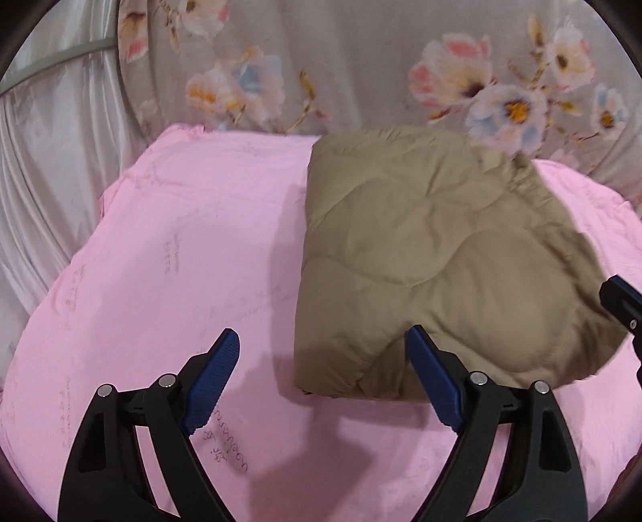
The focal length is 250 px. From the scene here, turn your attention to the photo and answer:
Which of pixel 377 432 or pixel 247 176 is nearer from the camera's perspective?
pixel 377 432

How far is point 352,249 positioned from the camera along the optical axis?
159mm

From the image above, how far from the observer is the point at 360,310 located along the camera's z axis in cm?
13.5

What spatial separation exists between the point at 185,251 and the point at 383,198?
26.5 centimetres

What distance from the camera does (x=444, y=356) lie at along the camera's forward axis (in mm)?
84

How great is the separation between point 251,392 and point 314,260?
119 mm

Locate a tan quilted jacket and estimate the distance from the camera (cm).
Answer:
[434,257], 14.3 cm

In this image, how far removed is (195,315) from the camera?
23.1 cm

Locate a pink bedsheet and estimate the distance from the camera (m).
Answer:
[169, 249], 0.305 m

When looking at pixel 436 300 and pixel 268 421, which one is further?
pixel 268 421

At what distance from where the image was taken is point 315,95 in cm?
44.6

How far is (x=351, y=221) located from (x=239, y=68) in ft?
1.64

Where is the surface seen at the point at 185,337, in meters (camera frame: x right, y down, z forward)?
(-0.135, 0.077, 0.212)

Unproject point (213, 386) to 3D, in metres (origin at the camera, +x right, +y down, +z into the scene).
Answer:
(-0.042, 0.049, 0.080)

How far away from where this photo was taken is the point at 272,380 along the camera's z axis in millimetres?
183

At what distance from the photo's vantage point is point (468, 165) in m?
0.20

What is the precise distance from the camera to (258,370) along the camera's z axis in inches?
7.49

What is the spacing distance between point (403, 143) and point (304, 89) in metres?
0.34

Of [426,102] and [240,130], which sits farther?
[240,130]
